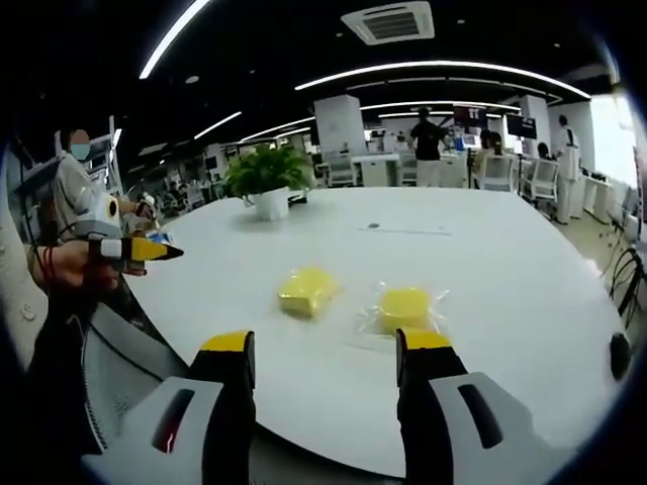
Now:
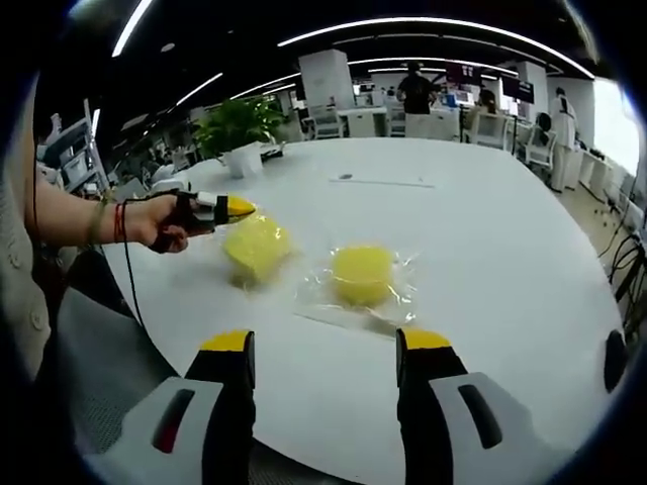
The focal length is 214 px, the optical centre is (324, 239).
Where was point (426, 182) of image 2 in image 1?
[445, 230]
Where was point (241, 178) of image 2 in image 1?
[268, 221]
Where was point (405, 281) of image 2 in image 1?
[439, 313]
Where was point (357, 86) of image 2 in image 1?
[368, 131]
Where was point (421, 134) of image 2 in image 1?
[432, 181]
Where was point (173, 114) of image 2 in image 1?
[189, 147]
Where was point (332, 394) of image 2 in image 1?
[391, 406]
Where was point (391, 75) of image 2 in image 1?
[401, 120]
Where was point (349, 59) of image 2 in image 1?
[361, 104]
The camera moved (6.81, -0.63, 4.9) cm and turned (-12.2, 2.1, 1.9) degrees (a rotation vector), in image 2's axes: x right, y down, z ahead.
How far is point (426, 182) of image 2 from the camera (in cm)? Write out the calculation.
In image 1: (445, 230)
Lens distortion: too large to triangulate
Estimated depth ≈ 50.1 cm
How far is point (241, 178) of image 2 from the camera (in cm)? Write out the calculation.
In image 1: (268, 221)
Lens distortion: too large to triangulate
Estimated depth ≈ 81.7 cm
